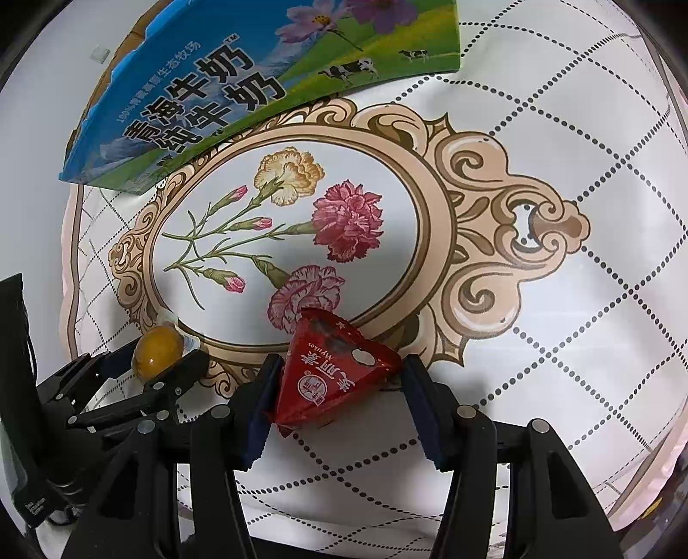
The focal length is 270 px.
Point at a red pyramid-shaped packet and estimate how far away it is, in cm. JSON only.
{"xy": [336, 374], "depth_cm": 10.3}
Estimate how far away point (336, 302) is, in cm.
13.8
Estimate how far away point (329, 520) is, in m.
0.12
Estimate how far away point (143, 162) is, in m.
0.17
